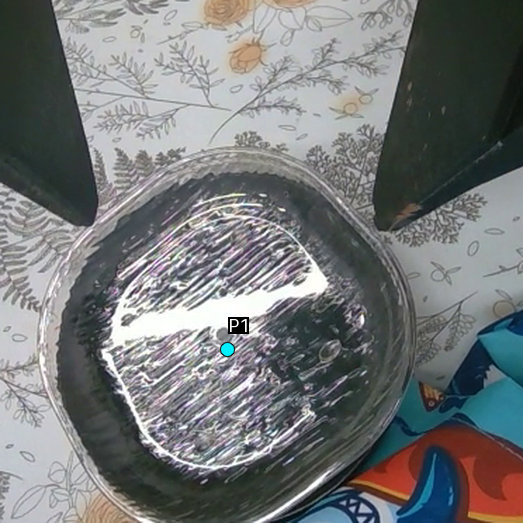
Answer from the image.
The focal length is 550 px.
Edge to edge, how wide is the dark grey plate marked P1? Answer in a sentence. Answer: I'd put it at 5.7 inches.
